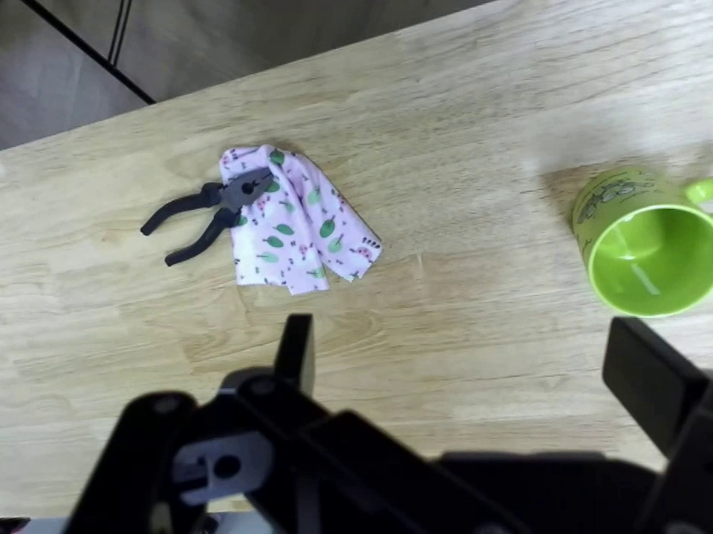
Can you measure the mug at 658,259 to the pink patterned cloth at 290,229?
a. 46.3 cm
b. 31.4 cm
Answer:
b. 31.4 cm
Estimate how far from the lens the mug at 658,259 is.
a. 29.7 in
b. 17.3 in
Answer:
b. 17.3 in
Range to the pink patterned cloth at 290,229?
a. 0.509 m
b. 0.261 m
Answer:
a. 0.509 m
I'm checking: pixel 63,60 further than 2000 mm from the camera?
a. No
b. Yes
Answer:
a. No
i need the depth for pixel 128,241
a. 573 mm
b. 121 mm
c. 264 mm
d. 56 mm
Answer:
a. 573 mm
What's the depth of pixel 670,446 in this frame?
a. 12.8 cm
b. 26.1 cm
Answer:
a. 12.8 cm
